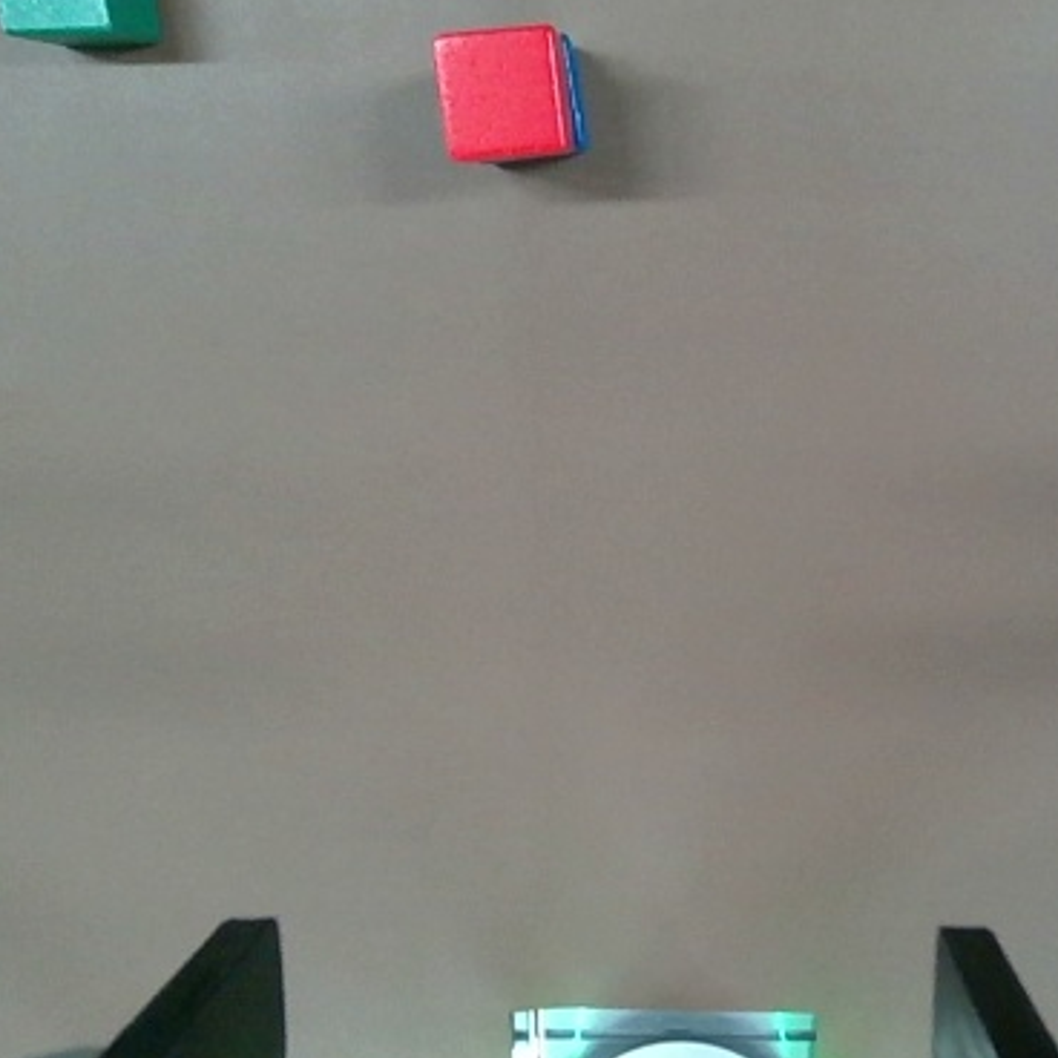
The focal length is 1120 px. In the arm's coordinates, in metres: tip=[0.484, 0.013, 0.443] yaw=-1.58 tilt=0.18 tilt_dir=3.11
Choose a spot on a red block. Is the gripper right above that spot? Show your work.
Red block: at (504, 79)
Going straight down, the gripper lands at: (667, 420)
Gap right in the image ≈ -0.064 m
Gap up in the image ≈ 0.161 m
Image right, in the arm's axes = (cos(yaw), sin(yaw)) = (cos(-1.58), sin(-1.58)) = (-0.009, -1.000)
Image up, in the arm's axes = (-sin(yaw), cos(yaw)) = (1.000, -0.009)
Move = gap right × image right + gap up × image up = -0.064 × (-0.009, -1.000) + 0.161 × (1.000, -0.009) = (0.162, 0.063) m
Target = tip + move = (0.484, 0.013) + (0.162, 0.063) = (0.646, 0.076) m
Distance to move = √(0.162² + 0.063²) = 0.174 m
Lined up (within 0.02 m)? 0.174 ≥ 0.02, so no
